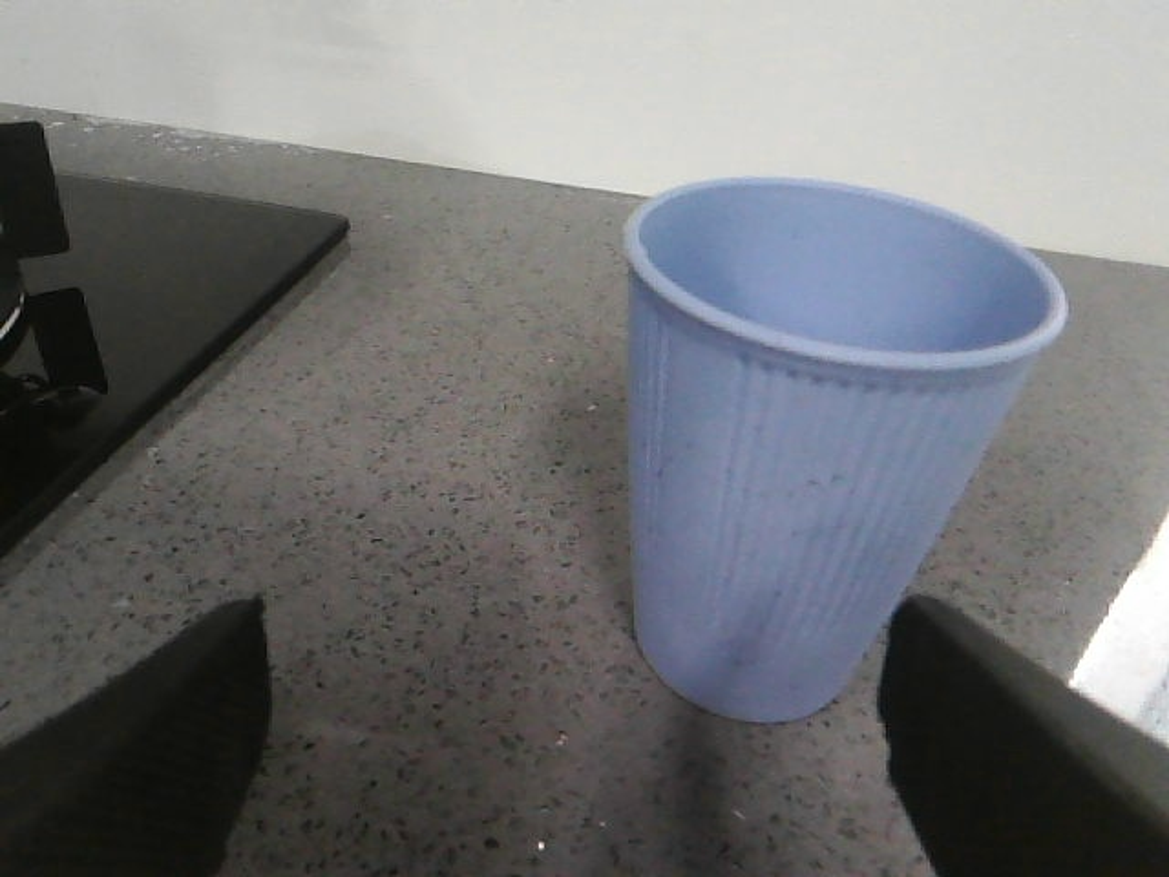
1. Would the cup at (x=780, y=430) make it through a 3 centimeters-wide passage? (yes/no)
no
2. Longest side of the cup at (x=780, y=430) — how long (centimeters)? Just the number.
10.8
